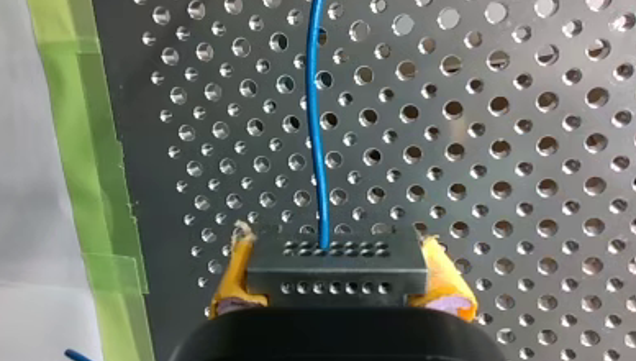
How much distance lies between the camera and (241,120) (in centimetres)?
25.9

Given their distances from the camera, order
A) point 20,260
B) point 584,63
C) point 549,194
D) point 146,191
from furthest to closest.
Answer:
point 20,260 > point 146,191 > point 549,194 > point 584,63

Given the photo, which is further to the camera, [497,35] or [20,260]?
[20,260]

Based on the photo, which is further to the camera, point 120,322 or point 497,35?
point 120,322

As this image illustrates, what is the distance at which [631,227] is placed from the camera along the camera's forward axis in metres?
0.225

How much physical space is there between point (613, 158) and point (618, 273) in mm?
57

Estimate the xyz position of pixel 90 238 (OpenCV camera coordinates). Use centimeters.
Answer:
(-14.0, 3.6, 30.9)

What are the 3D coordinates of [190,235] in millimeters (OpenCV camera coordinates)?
(-74, 32, 289)

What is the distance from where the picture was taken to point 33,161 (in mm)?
307

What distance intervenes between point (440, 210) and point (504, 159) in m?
0.040

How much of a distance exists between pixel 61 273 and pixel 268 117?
0.185 metres

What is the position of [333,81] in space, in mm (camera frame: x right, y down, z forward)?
(8, -48, 240)

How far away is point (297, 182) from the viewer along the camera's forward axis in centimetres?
26.1

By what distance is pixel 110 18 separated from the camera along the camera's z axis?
0.858 feet

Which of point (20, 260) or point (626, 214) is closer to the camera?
point (626, 214)

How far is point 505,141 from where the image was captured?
8.99 inches

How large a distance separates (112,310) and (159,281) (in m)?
0.046

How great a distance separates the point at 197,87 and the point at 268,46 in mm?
45

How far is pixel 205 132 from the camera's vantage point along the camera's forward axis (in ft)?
0.874

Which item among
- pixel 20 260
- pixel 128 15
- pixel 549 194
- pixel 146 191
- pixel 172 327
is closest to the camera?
pixel 549 194

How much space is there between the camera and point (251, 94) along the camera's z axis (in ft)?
0.841

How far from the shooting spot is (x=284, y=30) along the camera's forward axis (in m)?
0.239

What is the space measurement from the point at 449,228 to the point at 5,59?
26.8 cm
